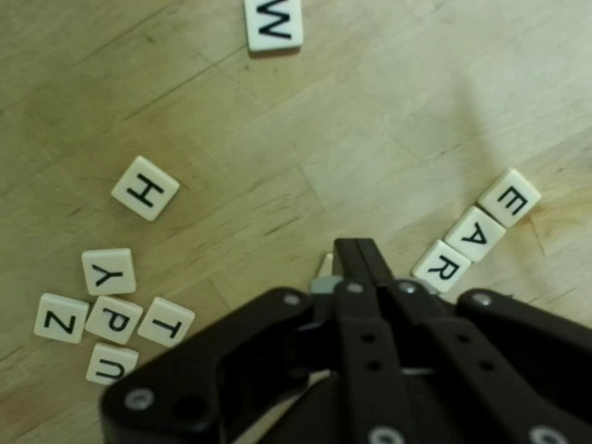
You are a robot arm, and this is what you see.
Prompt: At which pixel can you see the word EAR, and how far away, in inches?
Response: (475, 234), 7.6 inches

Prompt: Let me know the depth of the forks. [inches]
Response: I can't tell, because I don't see any forks.

